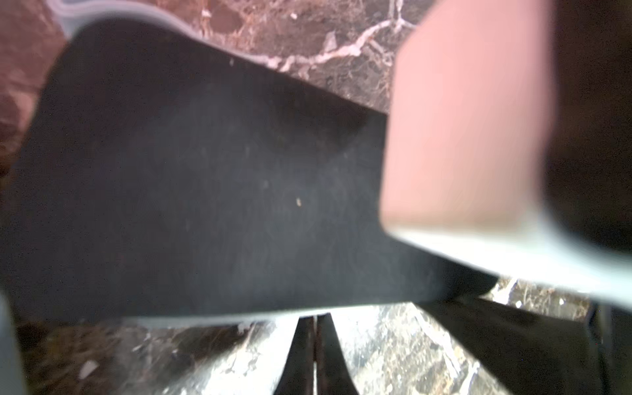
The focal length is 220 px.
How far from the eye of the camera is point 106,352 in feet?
0.29

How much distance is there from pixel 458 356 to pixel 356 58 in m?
0.21

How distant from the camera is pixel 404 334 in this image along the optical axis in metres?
0.14

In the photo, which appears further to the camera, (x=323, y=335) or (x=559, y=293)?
(x=559, y=293)

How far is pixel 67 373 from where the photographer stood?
83 mm

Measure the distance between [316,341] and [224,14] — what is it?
143mm

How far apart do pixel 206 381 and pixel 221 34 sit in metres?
0.15

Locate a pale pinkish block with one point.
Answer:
[462,129]

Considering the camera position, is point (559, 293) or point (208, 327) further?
point (559, 293)

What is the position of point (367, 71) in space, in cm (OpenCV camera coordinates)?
(3.7, -7.3, 14.3)

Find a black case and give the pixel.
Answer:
(205, 187)

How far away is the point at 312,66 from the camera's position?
0.422 ft

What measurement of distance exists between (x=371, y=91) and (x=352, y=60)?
2.1cm

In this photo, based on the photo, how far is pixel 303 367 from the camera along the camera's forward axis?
2.51 inches

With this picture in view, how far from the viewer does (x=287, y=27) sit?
12.4 centimetres

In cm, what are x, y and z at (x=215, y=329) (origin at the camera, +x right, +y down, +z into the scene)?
(-4.4, 6.0, 10.2)

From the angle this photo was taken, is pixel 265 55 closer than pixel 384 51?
Yes

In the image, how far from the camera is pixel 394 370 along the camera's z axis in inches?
5.52

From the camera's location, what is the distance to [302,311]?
8.4 centimetres
